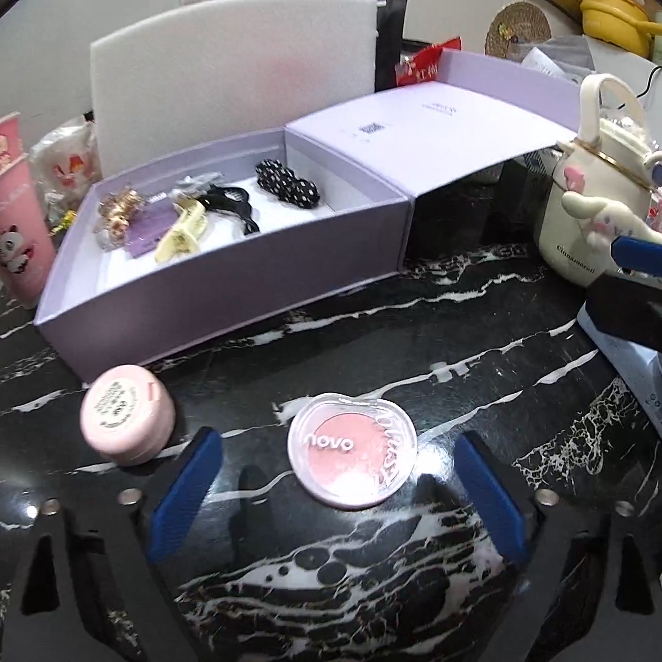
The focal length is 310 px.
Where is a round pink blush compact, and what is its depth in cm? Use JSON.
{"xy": [352, 451], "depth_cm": 12.5}
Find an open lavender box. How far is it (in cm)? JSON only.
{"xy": [215, 311], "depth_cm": 16.0}
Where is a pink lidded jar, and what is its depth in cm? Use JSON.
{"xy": [128, 420], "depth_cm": 11.4}
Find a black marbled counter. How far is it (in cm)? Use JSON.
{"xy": [439, 326], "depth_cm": 18.2}
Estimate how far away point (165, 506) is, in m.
0.064
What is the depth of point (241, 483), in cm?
12.3
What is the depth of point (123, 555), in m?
0.043
